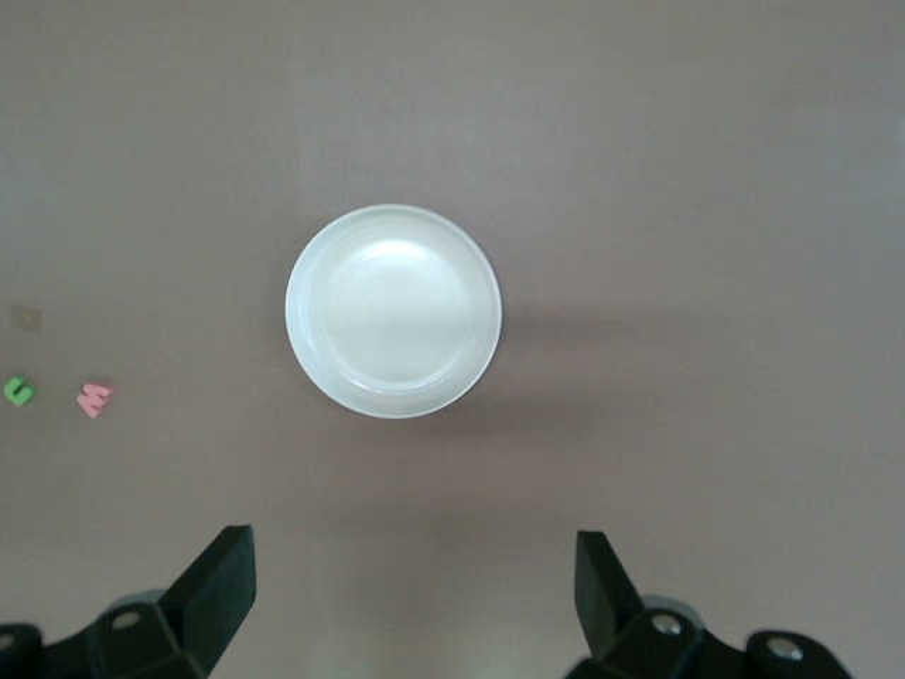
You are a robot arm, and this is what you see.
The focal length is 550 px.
the beige plate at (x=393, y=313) side relative to gripper (left/right) ... left
Image up/down needed from the tool axis for the beige plate ... up
end effector to the beige plate axial ... 0.368 m
